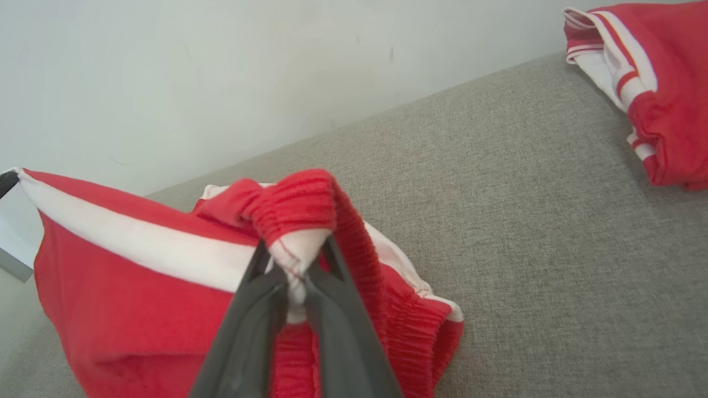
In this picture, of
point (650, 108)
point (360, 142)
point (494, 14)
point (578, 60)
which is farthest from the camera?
point (494, 14)

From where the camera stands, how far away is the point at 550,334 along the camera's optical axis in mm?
146

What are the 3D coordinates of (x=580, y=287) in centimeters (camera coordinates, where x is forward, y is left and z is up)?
(15.5, -9.3, -3.7)

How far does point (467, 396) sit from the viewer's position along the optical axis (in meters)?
0.142

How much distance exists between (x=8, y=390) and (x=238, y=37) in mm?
460

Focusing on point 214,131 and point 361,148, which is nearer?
point 361,148

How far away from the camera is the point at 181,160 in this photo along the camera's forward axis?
612 mm

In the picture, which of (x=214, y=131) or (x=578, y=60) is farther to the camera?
(x=214, y=131)

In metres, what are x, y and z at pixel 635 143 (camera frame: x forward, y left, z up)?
(0.173, -0.125, 0.025)

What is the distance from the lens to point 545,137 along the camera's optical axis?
0.748ft

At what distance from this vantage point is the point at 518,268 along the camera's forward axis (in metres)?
0.171

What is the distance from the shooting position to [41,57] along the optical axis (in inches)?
20.07

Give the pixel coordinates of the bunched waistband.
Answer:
(298, 208)

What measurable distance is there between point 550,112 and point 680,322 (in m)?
0.148

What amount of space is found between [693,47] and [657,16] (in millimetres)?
55

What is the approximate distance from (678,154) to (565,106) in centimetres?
10.2

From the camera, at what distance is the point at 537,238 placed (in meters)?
0.178

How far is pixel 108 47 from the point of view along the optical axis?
0.490 metres
